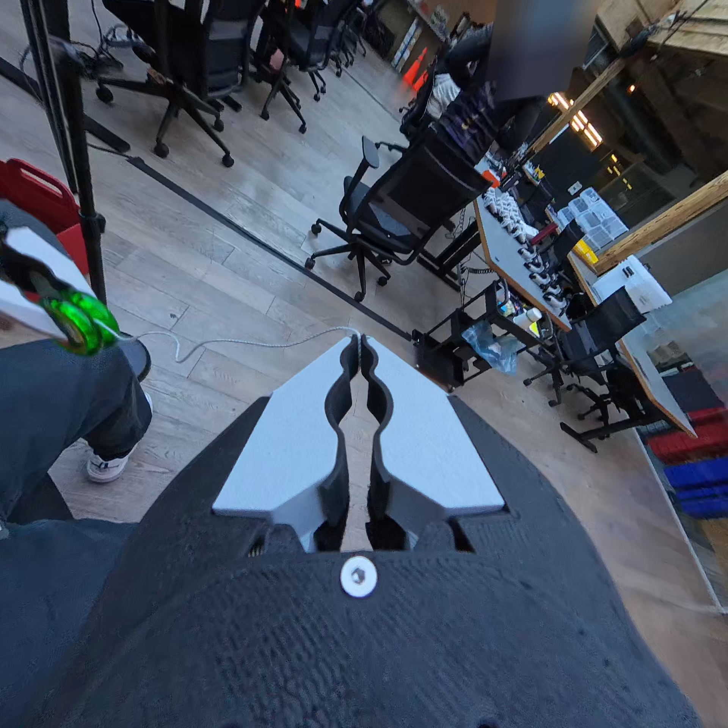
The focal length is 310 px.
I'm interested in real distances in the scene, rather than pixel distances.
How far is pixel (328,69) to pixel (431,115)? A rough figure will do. 2.2 meters
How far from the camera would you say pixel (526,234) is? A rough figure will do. 2.5 meters
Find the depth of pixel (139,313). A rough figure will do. 1.2 meters
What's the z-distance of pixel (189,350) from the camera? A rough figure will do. 1.3 meters
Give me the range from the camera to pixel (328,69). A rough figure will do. 4.3 meters
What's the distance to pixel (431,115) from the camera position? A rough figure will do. 3.3 meters
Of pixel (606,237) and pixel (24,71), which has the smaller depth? Pixel (24,71)
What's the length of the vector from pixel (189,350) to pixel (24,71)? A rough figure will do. 1.6 meters
